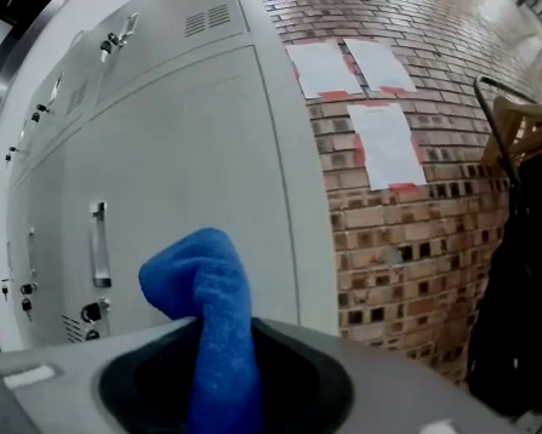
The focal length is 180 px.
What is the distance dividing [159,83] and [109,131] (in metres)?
0.094

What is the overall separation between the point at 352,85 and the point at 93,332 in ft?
3.149

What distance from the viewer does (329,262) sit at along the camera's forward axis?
14.1cm

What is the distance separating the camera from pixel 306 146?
15.0 centimetres

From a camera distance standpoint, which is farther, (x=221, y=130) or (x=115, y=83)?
(x=115, y=83)

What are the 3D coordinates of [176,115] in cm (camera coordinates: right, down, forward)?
(-9.5, -11.1, 16.5)

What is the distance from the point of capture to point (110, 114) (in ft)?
0.585

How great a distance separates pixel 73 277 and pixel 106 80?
1.089 ft

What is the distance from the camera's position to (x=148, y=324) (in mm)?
148

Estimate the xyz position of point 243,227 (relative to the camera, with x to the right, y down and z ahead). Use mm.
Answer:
(-23, 8, 149)

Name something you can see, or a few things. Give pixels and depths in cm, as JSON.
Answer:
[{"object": "blue cloth", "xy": [207, 318], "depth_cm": 8.3}]

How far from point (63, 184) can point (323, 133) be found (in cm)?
68.5

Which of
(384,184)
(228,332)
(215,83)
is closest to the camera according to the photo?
(228,332)

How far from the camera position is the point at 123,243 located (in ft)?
0.519

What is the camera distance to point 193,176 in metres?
0.156

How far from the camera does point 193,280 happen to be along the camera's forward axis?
9.8 centimetres

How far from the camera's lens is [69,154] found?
0.600 ft

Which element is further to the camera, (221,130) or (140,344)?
(221,130)
